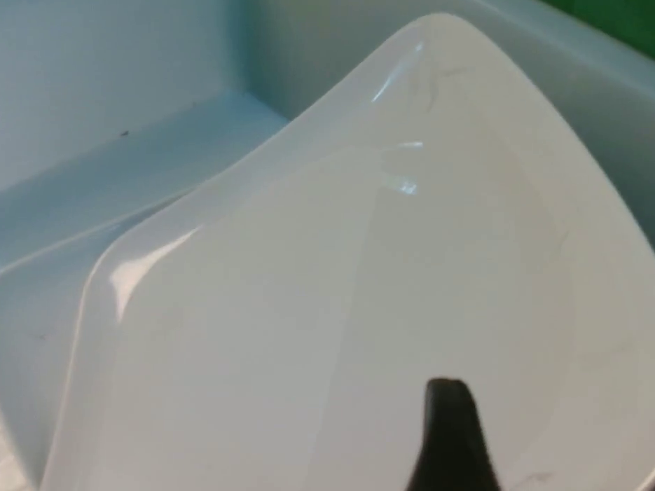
From this vantage point, how far off is the surface at (x=92, y=263)? Tell me briefly. Answer: The surface at (x=92, y=263) sits about 13.6 inches away.
From this vantage point, how far off is the surface at (x=190, y=137)? Tell me briefly. Answer: The surface at (x=190, y=137) sits about 17.6 inches away.
From this vantage point, how far off is the surface at (x=122, y=407)? Tell me briefly. Answer: The surface at (x=122, y=407) sits about 11.5 inches away.
From this vantage point, how far off is the surface at (x=296, y=97)? Tell me briefly. Answer: The surface at (x=296, y=97) sits about 17.5 inches away.
